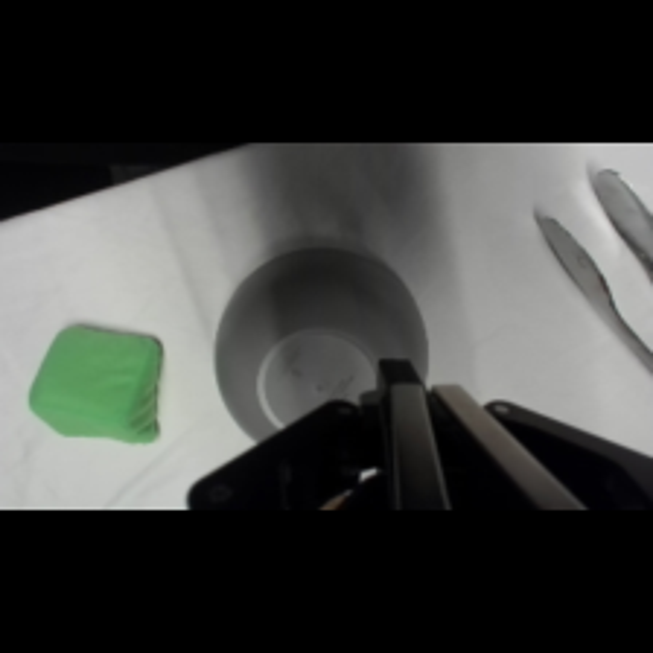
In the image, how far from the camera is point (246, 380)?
0.24 m

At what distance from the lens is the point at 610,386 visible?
304mm

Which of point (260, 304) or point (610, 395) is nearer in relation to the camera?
point (260, 304)

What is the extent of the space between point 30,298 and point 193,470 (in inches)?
7.86

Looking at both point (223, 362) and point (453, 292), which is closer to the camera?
point (223, 362)

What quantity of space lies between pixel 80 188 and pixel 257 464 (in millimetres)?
294

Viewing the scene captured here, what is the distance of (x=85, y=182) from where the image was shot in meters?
0.28

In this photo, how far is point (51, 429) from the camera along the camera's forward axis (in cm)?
31.7

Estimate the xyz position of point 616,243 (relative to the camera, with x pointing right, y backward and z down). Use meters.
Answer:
(0.221, -0.269, -0.067)

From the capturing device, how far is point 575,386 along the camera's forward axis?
30.4 centimetres

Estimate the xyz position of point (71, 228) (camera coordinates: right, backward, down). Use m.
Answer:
(-0.198, -0.272, -0.079)

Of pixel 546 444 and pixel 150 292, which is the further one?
pixel 150 292

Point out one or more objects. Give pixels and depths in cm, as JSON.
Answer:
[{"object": "grey bowl", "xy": [313, 339], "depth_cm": 22.4}, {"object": "small green block", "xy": [97, 383], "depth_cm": 26.4}]

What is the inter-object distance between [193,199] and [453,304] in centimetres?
21.8

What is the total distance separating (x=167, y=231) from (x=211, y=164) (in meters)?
0.06

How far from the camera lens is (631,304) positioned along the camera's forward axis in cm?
28.3

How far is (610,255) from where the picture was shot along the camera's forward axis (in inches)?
10.77

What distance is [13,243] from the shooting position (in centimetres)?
27.5
